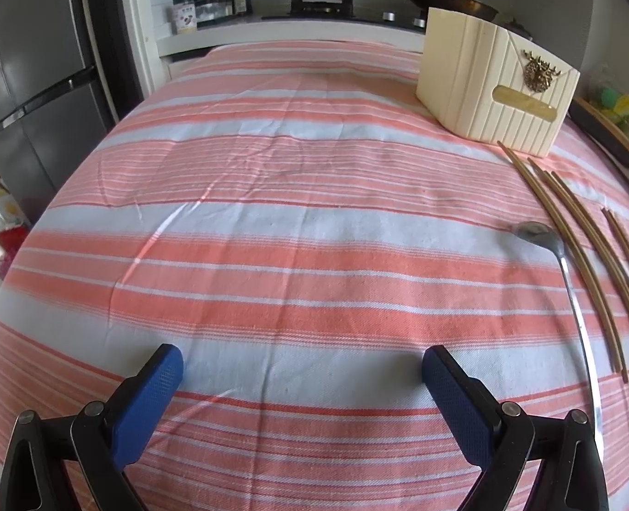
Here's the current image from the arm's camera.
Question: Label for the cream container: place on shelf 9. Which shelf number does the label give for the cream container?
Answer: The label says it goes on shelf 9.

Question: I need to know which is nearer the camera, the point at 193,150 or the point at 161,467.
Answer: point at 161,467

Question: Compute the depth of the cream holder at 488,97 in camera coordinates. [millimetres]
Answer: 199

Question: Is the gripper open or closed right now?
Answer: It is open.

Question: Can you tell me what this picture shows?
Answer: A robot gripper reaches over a table with a striped cloth, where a cream container, some thin wooden sticks and a metal spoon lie toward the right, with a kitchen behind.

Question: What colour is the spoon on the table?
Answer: Silver

